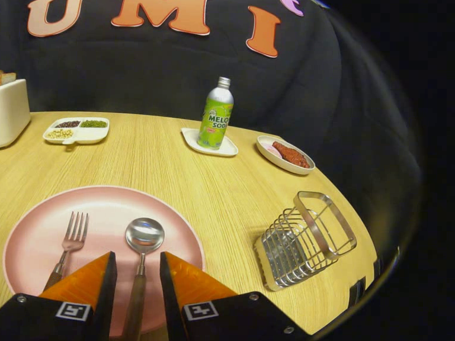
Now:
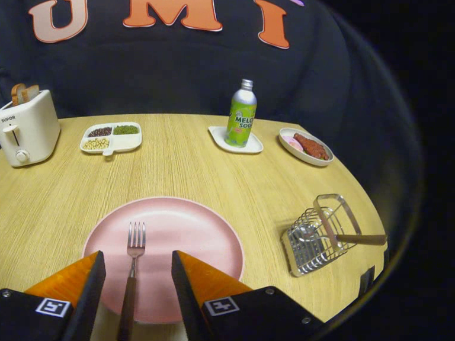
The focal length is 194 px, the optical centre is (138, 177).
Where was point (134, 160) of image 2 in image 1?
[95, 152]
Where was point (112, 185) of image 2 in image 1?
[64, 174]
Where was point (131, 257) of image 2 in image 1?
[63, 250]
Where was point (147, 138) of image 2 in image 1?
[114, 133]
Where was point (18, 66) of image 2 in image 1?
[5, 57]
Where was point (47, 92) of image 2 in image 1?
[23, 81]
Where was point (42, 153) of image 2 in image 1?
[5, 138]
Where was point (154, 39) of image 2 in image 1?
[139, 40]
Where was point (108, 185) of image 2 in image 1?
[60, 173]
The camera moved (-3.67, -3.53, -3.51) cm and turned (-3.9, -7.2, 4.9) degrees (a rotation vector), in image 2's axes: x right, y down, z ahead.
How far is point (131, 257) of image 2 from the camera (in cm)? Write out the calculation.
In image 1: (63, 250)
Lens distortion: too large to triangulate
Depth by eye: about 22.8 cm
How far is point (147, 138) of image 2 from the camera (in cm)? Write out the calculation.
In image 1: (114, 133)
Lens distortion: too large to triangulate
Depth by eye: about 50.8 cm
